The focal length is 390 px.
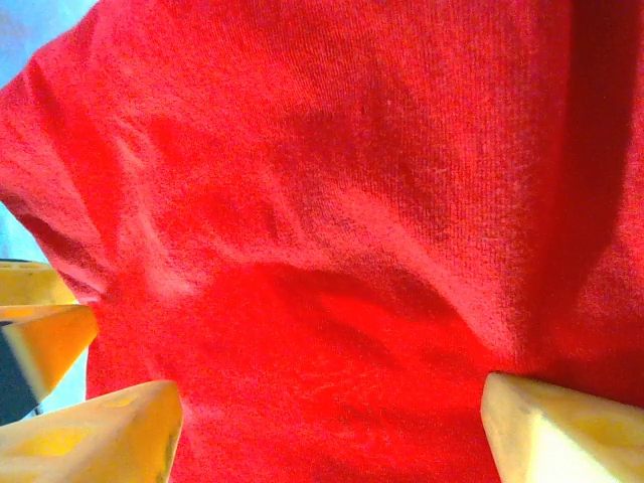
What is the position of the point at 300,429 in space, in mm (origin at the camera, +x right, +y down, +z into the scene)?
(-8, 64, 133)

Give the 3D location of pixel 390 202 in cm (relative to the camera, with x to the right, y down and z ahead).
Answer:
(1.5, -0.9, 9.1)

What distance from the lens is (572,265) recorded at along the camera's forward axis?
0.077 m

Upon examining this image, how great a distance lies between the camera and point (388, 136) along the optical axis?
8.8 cm

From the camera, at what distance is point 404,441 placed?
0.363 feet

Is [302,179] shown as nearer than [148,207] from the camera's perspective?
Yes

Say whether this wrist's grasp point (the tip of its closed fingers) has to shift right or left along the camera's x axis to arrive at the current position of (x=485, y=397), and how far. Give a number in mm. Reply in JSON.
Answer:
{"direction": "right", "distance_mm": 36}

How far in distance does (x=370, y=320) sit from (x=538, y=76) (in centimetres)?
6.9

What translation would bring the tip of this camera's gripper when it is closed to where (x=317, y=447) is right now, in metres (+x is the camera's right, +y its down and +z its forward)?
(-0.004, 0.032, 0.038)

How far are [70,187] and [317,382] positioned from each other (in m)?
0.129

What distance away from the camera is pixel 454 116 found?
0.256 ft

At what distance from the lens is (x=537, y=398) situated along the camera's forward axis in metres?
0.075

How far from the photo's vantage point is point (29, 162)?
0.162m

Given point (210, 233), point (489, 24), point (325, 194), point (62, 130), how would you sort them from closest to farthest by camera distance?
point (489, 24), point (325, 194), point (210, 233), point (62, 130)

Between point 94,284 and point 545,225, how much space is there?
7.38 inches

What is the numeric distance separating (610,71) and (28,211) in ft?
0.720

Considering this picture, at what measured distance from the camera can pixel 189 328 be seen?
15.0 cm

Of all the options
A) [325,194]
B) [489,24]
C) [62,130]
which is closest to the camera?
[489,24]

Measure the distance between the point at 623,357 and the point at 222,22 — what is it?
0.116 meters

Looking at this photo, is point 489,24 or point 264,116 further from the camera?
point 264,116

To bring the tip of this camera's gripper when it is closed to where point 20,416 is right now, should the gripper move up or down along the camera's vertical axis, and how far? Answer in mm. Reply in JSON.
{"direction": "down", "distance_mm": 31}

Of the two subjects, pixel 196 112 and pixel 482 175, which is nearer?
pixel 482 175

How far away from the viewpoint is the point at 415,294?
97 mm

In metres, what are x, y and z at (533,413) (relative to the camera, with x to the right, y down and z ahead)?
(0.039, 0.032, 0.072)

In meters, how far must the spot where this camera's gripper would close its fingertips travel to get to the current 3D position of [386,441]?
0.034

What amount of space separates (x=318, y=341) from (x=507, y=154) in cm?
7.5

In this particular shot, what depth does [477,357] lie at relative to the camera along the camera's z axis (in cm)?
9.3
